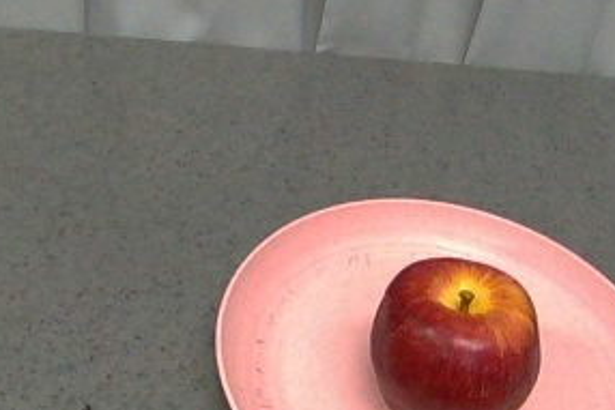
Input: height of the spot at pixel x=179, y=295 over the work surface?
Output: 0 centimetres
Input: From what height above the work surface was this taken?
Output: 35 centimetres
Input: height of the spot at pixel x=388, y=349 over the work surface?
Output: 6 centimetres
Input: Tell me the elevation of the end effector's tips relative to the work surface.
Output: 28 centimetres
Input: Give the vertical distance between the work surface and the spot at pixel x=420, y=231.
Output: 2 centimetres
